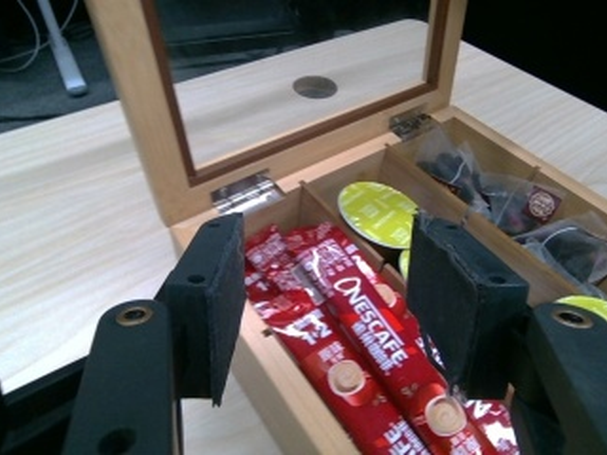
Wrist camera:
[INFO] the red sachets located at (348, 349) range from camera (m): 0.180
[INFO] which nearer the surface at (389, 118) or the surface at (143, 327): surface at (143, 327)
[INFO] farther of the surface at (31, 260) and the surface at (177, 173): surface at (31, 260)
